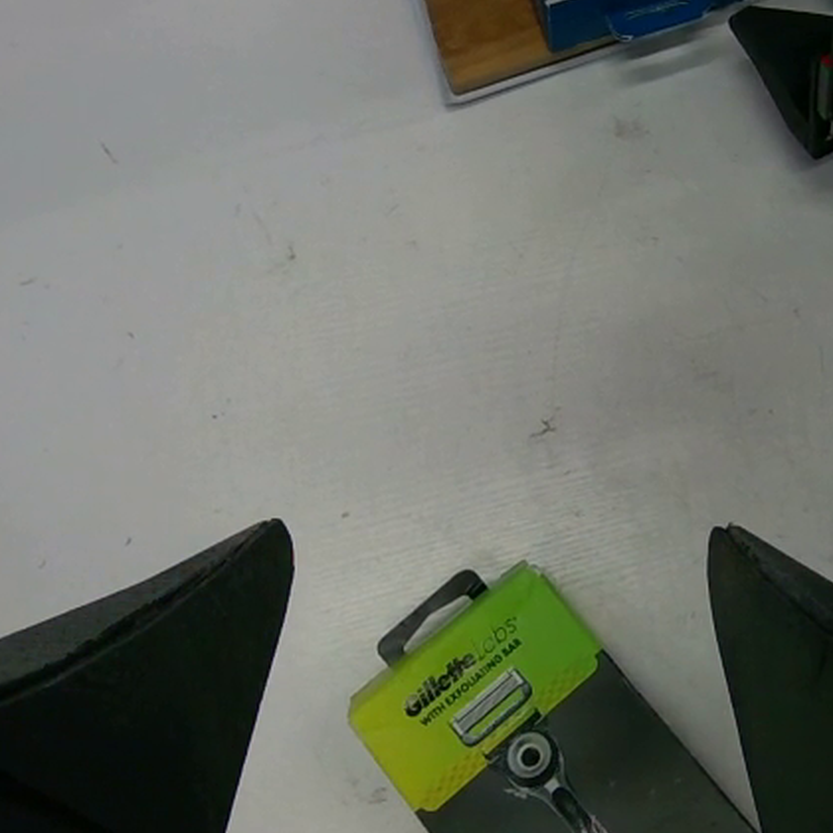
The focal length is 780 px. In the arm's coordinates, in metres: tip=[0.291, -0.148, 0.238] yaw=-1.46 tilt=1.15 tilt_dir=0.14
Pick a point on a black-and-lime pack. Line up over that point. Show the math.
Black-and-lime pack: pixel (560, 796)
Spot straight below the gripper: (551, 602)
Error right in the image ≈ 0.003 m
Error up in the image ≈ -0.073 m
Image right, in the arm's axes = (cos(yaw), sin(yaw)) = (cos(-1.46), sin(-1.46)) = (0.111, -0.994)
Image up, in the arm's axes = (-sin(yaw), cos(yaw)) = (0.994, 0.111)
Move = error right × image right + error up × image up = 0.003 × (0.111, -0.994) + (-0.073) × (0.994, 0.111) = (-0.072, -0.011) m
Target = tip + move = (0.291, -0.148) + (-0.072, -0.011) = (0.219, -0.159) m
Length of the move = √((-0.072)² + (-0.011)²) = 0.073 m
Lined up before moving (within 0.02 m)? 0.073 ≥ 0.02, so no
